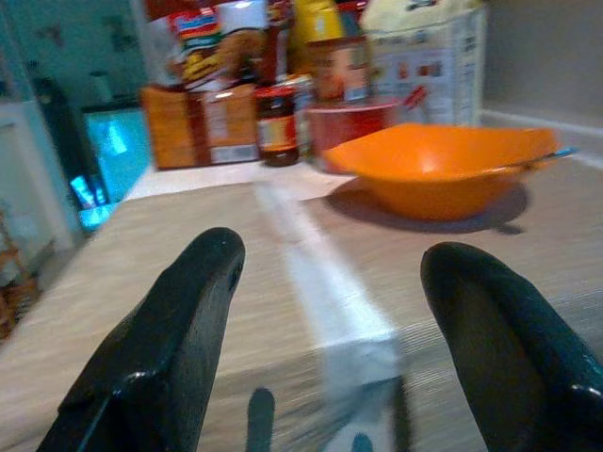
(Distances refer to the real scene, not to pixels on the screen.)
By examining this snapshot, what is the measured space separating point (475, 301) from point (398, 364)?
0.492 ft

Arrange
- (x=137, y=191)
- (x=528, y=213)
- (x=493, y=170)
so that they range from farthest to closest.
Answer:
(x=137, y=191) → (x=528, y=213) → (x=493, y=170)

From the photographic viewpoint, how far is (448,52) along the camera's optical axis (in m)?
0.480

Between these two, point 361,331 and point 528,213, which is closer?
point 361,331

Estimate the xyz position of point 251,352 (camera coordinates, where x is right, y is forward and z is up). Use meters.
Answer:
(-0.028, 0.203, -0.069)

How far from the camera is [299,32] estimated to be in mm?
558

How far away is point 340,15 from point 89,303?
20.63 inches

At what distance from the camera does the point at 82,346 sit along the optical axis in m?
0.218

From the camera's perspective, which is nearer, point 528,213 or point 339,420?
point 339,420

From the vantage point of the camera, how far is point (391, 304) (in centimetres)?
22.9

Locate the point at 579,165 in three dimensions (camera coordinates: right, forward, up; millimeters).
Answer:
(310, 424, 65)

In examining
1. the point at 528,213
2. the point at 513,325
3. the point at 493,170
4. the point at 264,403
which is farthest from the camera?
the point at 528,213

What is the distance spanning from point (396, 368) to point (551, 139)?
0.815 feet

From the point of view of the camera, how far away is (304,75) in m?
0.568

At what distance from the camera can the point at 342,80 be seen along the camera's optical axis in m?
0.480

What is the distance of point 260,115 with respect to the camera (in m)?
0.528

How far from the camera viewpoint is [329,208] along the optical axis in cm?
37.9

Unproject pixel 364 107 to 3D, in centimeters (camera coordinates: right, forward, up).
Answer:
(7.0, 44.1, 13.4)

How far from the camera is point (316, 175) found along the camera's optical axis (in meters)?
0.492

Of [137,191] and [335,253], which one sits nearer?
[335,253]

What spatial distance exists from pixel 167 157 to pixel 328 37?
0.296m

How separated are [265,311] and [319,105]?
322mm

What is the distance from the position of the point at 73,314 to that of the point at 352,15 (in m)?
0.551
